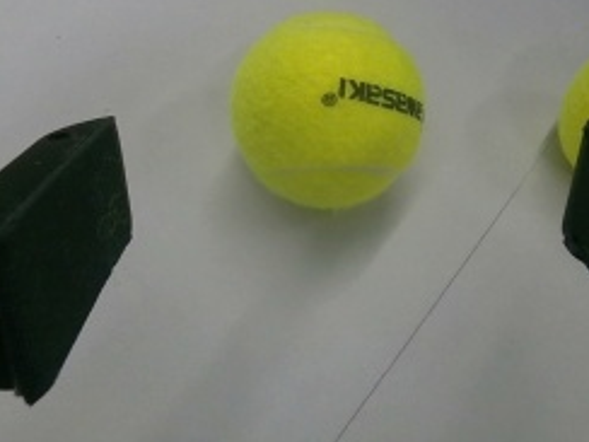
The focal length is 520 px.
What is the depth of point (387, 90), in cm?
15.7
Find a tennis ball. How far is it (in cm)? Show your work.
Position in the image: (327, 88)
Opposite edges: (328, 13), (328, 208)
Apparent size = 208 − 13 = 195 px
Real size ≈ 6.2 cm
Distance from the camera = focal length × real size ÷ apparent size = 520 × 6.2 ÷ 195 = 16.5 cm
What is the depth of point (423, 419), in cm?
16.8
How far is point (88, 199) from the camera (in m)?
0.084
